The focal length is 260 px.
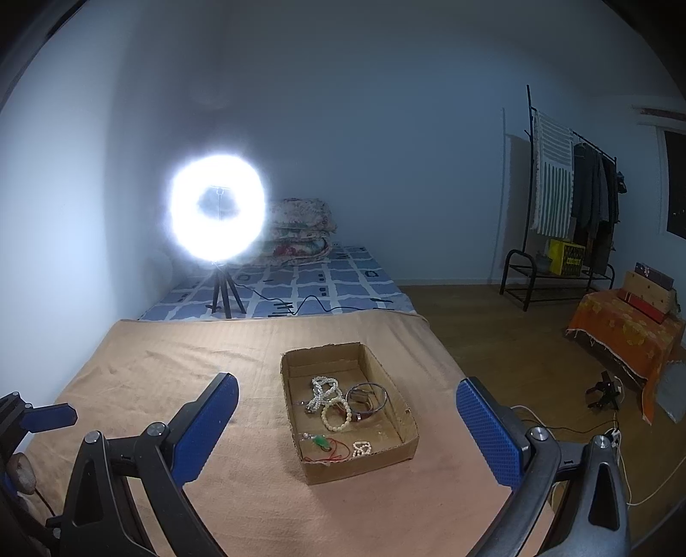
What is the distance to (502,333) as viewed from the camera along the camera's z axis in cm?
131.3

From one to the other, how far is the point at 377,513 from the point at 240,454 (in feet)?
0.732

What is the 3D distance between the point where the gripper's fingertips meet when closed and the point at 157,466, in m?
0.097

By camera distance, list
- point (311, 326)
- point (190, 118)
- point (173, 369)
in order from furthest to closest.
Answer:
1. point (190, 118)
2. point (311, 326)
3. point (173, 369)

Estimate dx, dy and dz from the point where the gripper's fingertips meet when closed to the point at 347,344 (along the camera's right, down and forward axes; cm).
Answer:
(0.4, 5.9, 40.4)

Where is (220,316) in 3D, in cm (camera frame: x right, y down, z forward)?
(-40.1, 6.0, 78.5)

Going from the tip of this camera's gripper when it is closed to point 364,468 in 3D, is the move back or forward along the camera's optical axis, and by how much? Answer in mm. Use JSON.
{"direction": "forward", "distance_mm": 176}

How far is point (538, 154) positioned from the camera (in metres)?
1.279

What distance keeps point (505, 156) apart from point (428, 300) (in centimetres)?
140.8

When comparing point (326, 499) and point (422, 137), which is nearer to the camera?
point (326, 499)

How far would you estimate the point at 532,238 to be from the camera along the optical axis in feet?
5.950

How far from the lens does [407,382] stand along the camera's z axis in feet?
1.675

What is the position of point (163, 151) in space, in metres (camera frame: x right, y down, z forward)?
(-0.805, -0.651, 0.837)

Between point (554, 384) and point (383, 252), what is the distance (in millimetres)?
1404

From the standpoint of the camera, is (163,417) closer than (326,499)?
No

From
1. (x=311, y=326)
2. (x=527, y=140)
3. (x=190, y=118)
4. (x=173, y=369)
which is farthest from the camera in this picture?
(x=527, y=140)

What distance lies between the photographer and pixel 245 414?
0.417 m

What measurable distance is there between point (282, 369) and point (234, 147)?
1.633 metres

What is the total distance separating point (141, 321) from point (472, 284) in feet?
7.365

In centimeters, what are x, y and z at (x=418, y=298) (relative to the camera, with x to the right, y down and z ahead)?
(51.3, 0.4, 178.5)

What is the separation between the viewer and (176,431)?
6.6cm

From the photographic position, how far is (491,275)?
6.705 feet

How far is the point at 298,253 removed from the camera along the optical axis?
1310 millimetres

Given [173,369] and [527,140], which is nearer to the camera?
[173,369]

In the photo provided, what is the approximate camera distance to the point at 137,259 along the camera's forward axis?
2.505ft

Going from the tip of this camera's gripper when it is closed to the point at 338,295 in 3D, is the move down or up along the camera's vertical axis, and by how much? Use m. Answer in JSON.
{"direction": "up", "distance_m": 0.045}

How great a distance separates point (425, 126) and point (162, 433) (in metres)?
2.036
